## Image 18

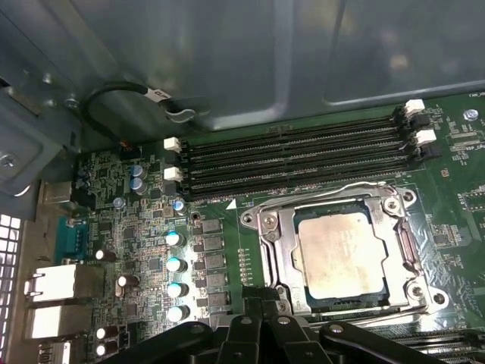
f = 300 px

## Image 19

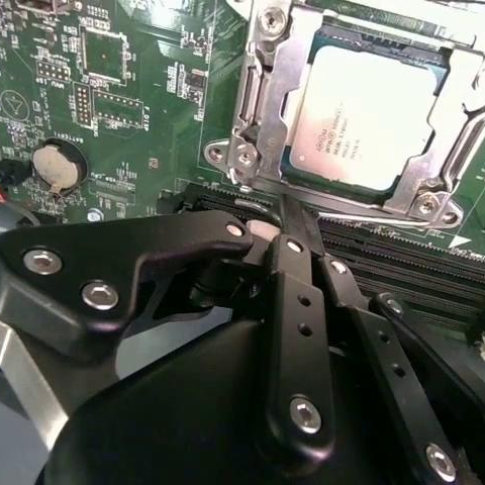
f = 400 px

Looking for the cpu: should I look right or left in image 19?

Right.

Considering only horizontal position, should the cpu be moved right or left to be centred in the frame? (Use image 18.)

Left.

